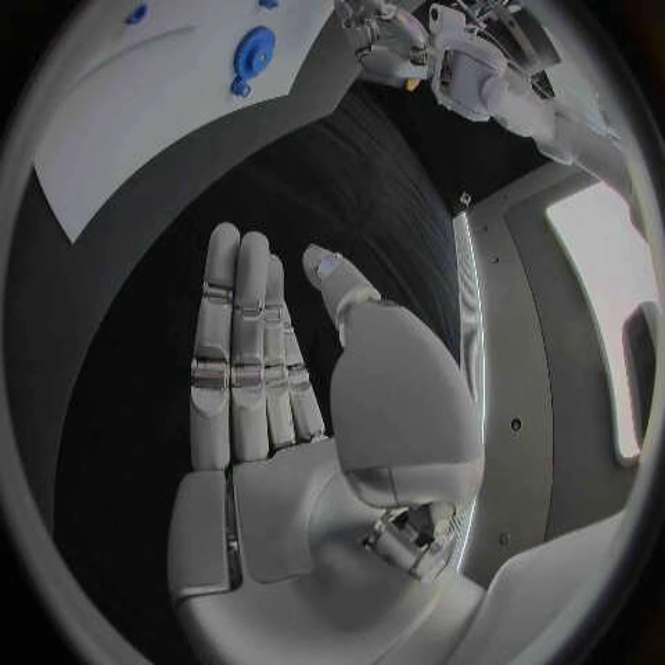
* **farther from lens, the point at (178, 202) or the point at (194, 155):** point at (178, 202)
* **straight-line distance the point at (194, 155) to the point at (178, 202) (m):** 0.070
